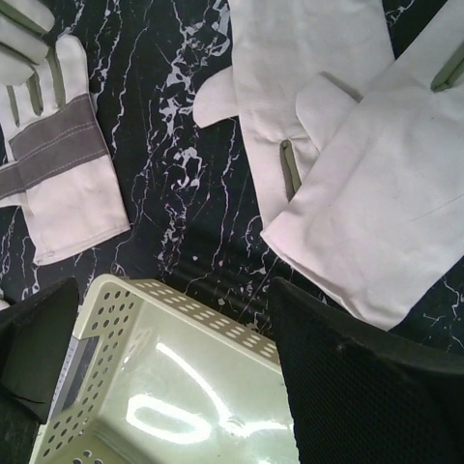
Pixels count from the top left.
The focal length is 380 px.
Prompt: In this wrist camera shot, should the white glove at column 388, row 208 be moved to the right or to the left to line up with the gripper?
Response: left

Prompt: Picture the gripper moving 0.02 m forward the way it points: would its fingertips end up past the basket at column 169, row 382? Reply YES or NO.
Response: NO.

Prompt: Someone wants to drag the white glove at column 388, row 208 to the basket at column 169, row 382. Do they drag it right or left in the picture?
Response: left

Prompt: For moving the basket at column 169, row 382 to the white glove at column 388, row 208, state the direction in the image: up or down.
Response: up

